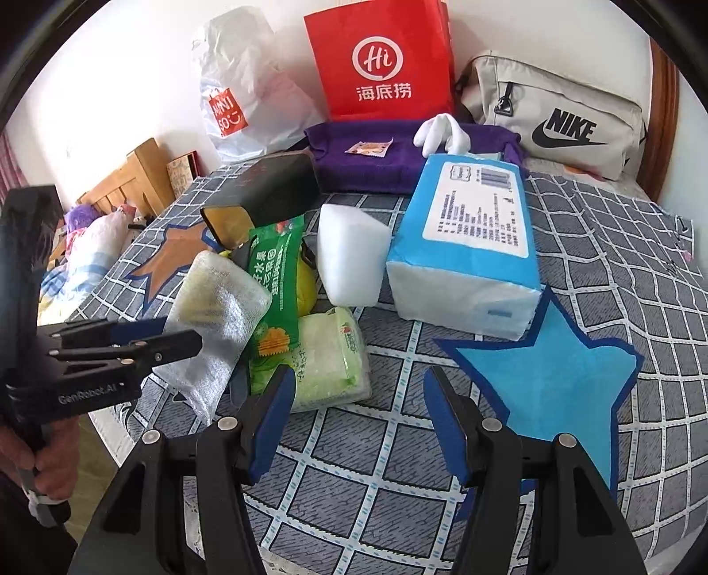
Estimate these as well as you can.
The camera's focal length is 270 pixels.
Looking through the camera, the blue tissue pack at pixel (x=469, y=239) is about 14.4 centimeters away.
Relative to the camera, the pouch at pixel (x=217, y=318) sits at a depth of 16.3 centimeters.
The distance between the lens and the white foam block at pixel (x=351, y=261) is 15.1 centimeters.
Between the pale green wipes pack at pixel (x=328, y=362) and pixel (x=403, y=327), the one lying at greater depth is pixel (x=403, y=327).
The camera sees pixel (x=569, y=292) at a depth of 17.2 centimeters.
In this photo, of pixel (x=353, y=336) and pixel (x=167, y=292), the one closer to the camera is pixel (x=353, y=336).
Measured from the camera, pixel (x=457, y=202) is 16.8 centimeters away.
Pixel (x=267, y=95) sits 35.2 centimeters from the camera.
